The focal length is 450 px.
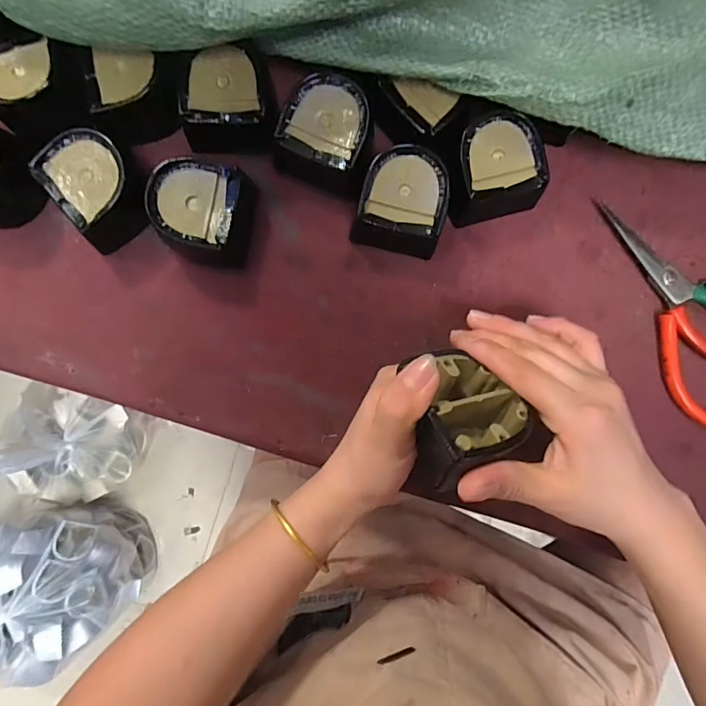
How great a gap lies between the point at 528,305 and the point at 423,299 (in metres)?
0.080

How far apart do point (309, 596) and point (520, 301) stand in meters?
0.284

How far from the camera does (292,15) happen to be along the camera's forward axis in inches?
9.79

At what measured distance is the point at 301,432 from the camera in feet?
1.066

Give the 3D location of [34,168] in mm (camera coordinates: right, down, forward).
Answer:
(-204, -118, 289)

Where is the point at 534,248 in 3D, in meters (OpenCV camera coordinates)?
(0.136, -0.078, 0.337)

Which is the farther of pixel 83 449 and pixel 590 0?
pixel 83 449

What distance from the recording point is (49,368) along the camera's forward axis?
0.318 m

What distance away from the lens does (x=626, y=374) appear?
340 millimetres

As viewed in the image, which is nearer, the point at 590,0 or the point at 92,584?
the point at 590,0

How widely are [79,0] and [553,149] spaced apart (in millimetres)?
314

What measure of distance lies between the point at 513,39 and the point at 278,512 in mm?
328

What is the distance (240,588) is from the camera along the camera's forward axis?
0.253 meters

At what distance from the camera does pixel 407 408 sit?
0.737ft

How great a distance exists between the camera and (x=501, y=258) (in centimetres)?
33.7

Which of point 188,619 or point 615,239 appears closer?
point 188,619

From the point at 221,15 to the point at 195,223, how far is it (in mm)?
115

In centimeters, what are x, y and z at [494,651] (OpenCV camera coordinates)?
(11.2, 23.7, 35.7)

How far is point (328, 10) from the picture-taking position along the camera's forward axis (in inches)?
9.88

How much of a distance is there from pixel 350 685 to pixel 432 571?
4.93 inches

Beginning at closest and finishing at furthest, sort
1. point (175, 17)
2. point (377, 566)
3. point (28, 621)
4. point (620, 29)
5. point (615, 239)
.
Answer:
point (175, 17) < point (620, 29) < point (615, 239) < point (377, 566) < point (28, 621)

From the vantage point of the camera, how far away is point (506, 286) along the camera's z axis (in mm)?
338

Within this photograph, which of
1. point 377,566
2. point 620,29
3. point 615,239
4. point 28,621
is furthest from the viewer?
point 28,621
